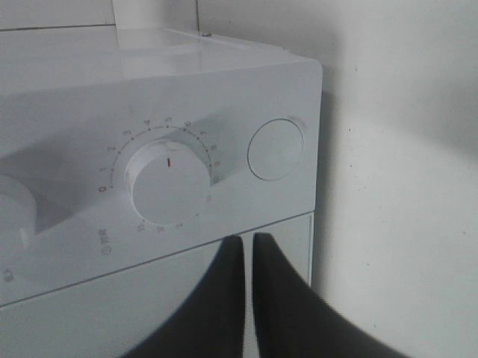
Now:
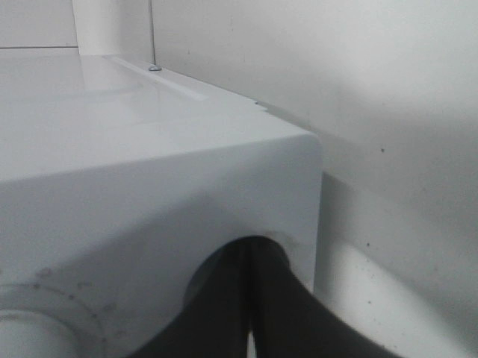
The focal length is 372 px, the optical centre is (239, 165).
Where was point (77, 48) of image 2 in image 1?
[115, 25]
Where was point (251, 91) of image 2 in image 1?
[278, 45]
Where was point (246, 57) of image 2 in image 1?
[274, 21]
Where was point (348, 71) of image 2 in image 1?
[339, 25]
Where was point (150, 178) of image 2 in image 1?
[232, 79]
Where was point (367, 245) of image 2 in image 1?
[349, 130]
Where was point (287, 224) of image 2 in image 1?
[302, 114]
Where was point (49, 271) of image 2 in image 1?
[187, 121]
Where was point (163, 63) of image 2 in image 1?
[206, 33]
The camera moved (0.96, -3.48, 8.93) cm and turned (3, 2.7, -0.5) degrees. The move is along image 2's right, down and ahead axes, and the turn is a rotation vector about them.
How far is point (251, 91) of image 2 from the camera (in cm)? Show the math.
In image 1: (278, 45)
Lens distortion: small
With the camera's turn undone = (278, 45) rotated by (-3, -2.7, 0.5) degrees = (261, 67)
Disparity in y = 67 - 91 = -24 px
Pixels from centre = 67 - 165 = -98 px
Depth = (focal length * move down - pixels from centre * move ahead) / disparity = (372 * (-3.48) - (-98) * 8.93) / (-24) = (-1294.56 - (-875.14)) / (-24) = -419.42 / (-24) = 17.5 cm
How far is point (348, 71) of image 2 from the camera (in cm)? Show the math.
In image 1: (339, 25)
Lens distortion: small
With the camera's turn undone = (339, 25) rotated by (-3, -2.7, 0.5) degrees = (320, 49)
Disparity in x = 320 - 348 = -28 px
Pixels from centre = 320 - 239 = 81 px
Depth = (focal length * move right - pixels from centre * move ahead) / disparity = (372 * 0.96 - 81 * 8.93) / (-28) = (357.12 - 723.33) / (-28) = -366.21 / (-28) = 13.1 cm
